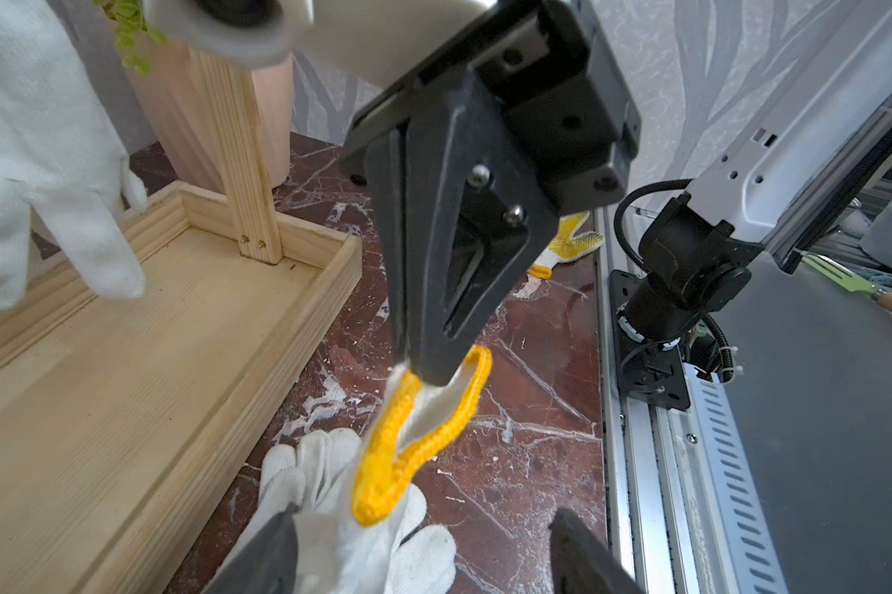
Q1. Using the camera on my hand, how far up or down is the white glove located at (7, 142) from where I point? In centimetres, please.
A1. up by 7.8

Q2. Would you say the white glove located at (7, 142) is left or right of the gripper?
A2. left

Q3. Would the white glove located at (7, 142) remain out ahead of the end effector after it moves 7.7 centimetres forward?
A3. yep

